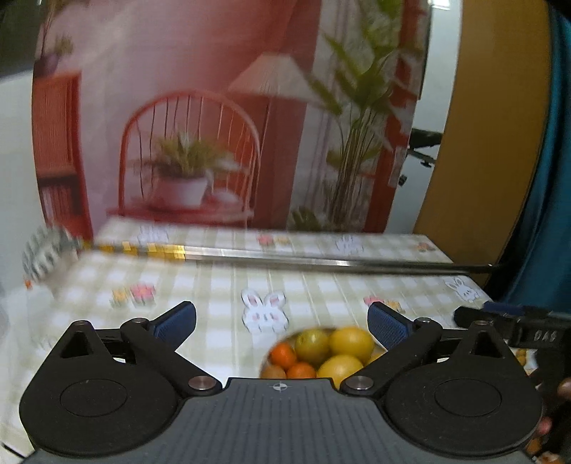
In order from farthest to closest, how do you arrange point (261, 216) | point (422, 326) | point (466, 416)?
point (261, 216) > point (422, 326) > point (466, 416)

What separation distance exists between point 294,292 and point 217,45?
0.607 meters

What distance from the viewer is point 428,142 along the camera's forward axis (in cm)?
89.5

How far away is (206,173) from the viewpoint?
692 mm

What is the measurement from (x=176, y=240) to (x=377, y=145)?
63.8cm

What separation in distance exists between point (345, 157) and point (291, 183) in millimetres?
183

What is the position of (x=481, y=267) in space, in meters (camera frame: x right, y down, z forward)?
(0.532, 0.079, 0.555)

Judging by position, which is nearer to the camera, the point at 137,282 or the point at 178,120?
the point at 137,282

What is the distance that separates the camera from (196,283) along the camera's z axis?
16.63 inches

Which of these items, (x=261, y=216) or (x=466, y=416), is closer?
(x=466, y=416)

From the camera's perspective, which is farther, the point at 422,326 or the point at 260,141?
the point at 260,141

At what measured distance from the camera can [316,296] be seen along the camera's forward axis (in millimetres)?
441

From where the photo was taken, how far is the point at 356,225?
2.903 ft

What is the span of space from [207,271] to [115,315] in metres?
0.183

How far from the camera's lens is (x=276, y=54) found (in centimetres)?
56.6

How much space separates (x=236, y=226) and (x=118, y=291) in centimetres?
46.1

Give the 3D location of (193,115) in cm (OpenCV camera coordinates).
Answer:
(-22.3, -31.4, 60.4)

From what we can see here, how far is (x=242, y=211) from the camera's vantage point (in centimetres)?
77.5

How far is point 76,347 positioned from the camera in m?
0.071

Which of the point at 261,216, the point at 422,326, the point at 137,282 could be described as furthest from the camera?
the point at 261,216

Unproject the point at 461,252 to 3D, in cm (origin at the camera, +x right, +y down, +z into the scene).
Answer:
(52.3, 4.1, 64.0)

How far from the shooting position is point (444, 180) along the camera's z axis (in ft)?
2.149

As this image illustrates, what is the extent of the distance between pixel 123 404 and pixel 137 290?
391 mm
